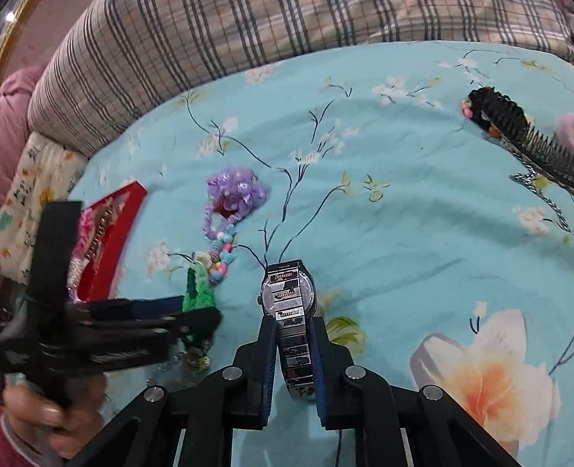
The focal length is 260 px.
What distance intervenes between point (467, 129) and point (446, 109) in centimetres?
3.2

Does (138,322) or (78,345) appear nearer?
(78,345)

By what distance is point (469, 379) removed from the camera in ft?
0.297

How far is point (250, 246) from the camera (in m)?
0.224

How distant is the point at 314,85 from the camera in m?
0.300

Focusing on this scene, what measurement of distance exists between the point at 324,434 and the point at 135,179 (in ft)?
1.515

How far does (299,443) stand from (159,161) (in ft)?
1.385

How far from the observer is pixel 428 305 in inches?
4.94

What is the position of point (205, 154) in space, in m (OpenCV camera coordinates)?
(-0.116, -0.113, 0.345)

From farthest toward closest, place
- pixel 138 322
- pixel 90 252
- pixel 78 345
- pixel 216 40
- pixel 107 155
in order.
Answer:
pixel 107 155, pixel 216 40, pixel 90 252, pixel 138 322, pixel 78 345

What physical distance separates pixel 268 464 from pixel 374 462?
0.103m

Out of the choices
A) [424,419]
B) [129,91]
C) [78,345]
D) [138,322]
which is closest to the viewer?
[424,419]

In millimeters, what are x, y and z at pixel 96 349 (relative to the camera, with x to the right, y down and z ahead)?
(-101, 58, 98)

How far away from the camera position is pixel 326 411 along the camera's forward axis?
0.058 metres

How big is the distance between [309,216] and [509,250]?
0.498 ft

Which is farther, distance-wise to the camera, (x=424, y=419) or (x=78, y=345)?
(x=78, y=345)

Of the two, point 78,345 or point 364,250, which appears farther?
point 364,250

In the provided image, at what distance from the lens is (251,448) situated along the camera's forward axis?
0.109 meters

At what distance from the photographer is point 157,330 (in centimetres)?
12.7

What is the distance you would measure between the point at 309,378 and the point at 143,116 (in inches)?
23.06

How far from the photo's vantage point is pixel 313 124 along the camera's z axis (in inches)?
10.44

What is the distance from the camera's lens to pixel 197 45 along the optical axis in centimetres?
35.0

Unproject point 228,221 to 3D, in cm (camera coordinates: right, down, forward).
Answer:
(-5.9, -1.3, 26.0)
